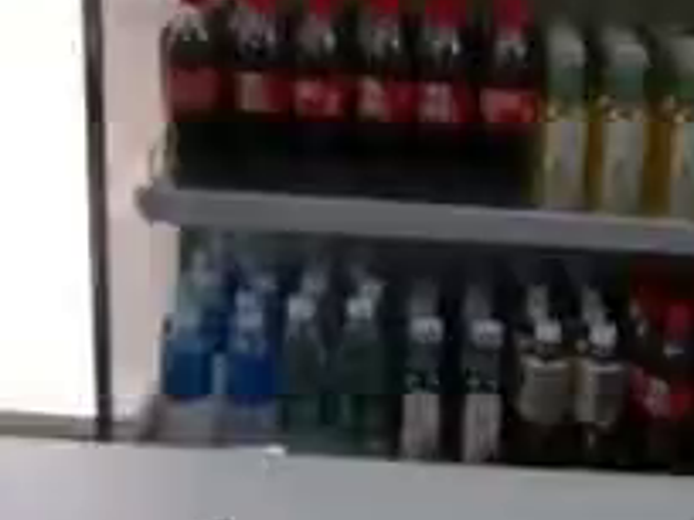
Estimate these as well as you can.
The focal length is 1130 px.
- the surface at <277, 39> distance to camera: 1.27 m
- less depth (the surface at <263, 331> vs the surface at <117, 450>): the surface at <117, 450>
- distance from the surface at <433, 341> to the surface at <117, 450>: 0.80 m
- range to the surface at <433, 171>: 1.31 m
- the surface at <144, 368> rearward offset from the surface at <522, 73>: 0.21 m
- range to the surface at <433, 341>: 1.33 m
